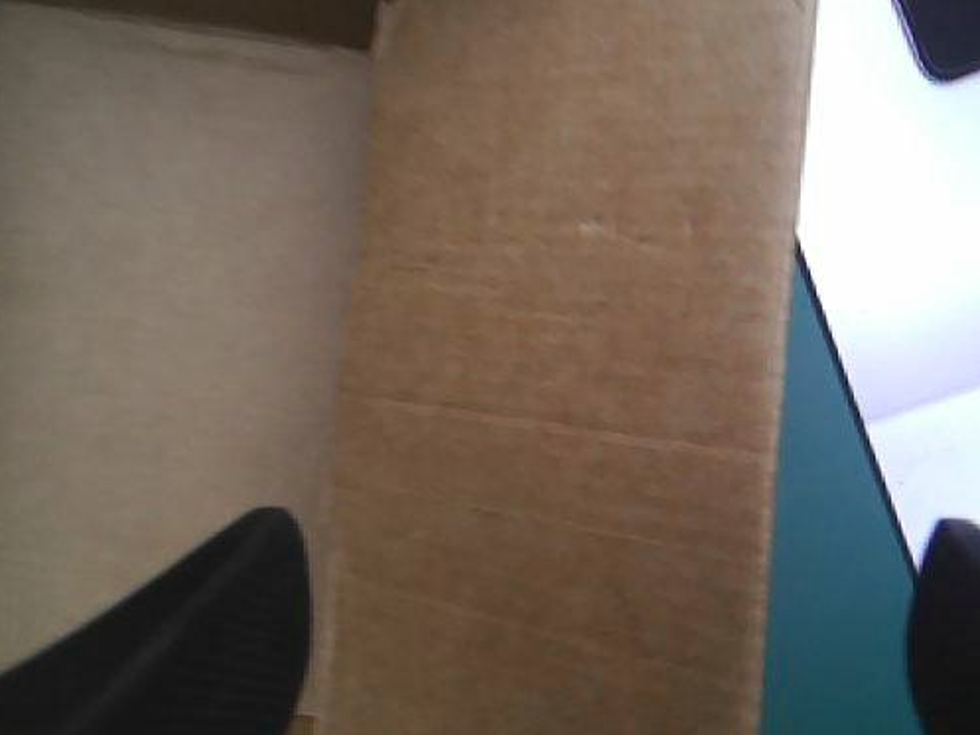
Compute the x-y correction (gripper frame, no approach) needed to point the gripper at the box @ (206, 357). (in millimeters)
left: 110, then down: 30
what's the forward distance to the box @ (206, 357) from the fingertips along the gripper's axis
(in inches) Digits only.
5.7
